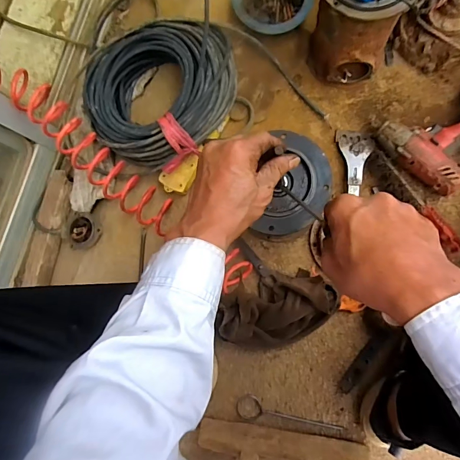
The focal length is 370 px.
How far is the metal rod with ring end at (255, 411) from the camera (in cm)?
64.2
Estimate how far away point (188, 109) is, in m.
0.627
